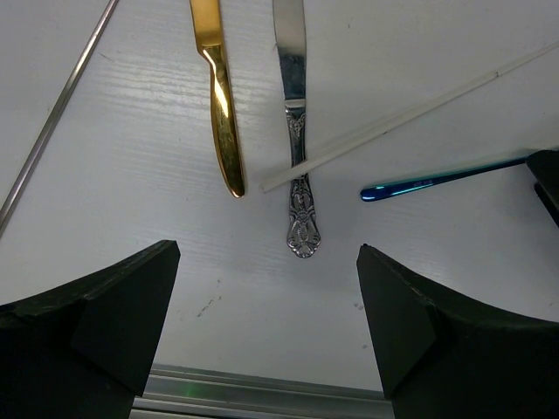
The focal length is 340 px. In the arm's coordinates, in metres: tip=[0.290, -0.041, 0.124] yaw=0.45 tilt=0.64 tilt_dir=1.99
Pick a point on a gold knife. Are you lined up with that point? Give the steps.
Gold knife: pixel (206, 19)
Going straight down, the gripper lands at: (268, 198)
Gap right in the image ≈ -0.041 m
Gap up in the image ≈ 0.122 m
Image right, in the arm's axes = (cos(yaw), sin(yaw)) = (cos(0.45), sin(0.45)) = (0.900, 0.435)
Image up, in the arm's axes = (-sin(yaw), cos(yaw)) = (-0.435, 0.900)
Move = gap right × image right + gap up × image up = -0.041 × (0.900, 0.435) + 0.122 × (-0.435, 0.900) = (-0.090, 0.092) m
New position = tip + move = (0.290, -0.041) + (-0.090, 0.092) = (0.200, 0.051) m
Distance to move = √((-0.090)² + 0.092²) = 0.129 m
Lined up (within 0.02 m)? 0.129 ≥ 0.02, so no
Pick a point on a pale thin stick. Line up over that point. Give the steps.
Pale thin stick: pixel (344, 143)
Going straight down, the gripper lands at: (268, 198)
Gap right in the image ≈ 0.056 m
Gap up in the image ≈ 0.042 m
Image right, in the arm's axes = (cos(yaw), sin(yaw)) = (cos(0.45), sin(0.45)) = (0.900, 0.435)
Image up, in the arm's axes = (-sin(yaw), cos(yaw)) = (-0.435, 0.900)
Move = gap right × image right + gap up × image up = 0.056 × (0.900, 0.435) + 0.042 × (-0.435, 0.900) = (0.032, 0.062) m
New position = tip + move = (0.290, -0.041) + (0.032, 0.062) = (0.322, 0.021) m
Distance to move = √(0.032² + 0.062²) = 0.070 m
Lined up to begin with (within 0.02 m)? 0.070 ≥ 0.02, so no
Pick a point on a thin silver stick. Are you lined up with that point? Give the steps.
Thin silver stick: pixel (10, 202)
Going straight down, the gripper lands at: (268, 198)
Gap right in the image ≈ -0.196 m
Gap up in the image ≈ -0.004 m
Image right, in the arm's axes = (cos(yaw), sin(yaw)) = (cos(0.45), sin(0.45)) = (0.900, 0.435)
Image up, in the arm's axes = (-sin(yaw), cos(yaw)) = (-0.435, 0.900)
Move = gap right × image right + gap up × image up = -0.196 × (0.900, 0.435) + (-0.004) × (-0.435, 0.900) = (-0.175, -0.089) m
New position = tip + move = (0.290, -0.041) + (-0.175, -0.089) = (0.115, -0.130) m
Distance to move = √((-0.175)² + (-0.089)²) = 0.196 m
Lined up (within 0.02 m)? 0.196 ≥ 0.02, so no
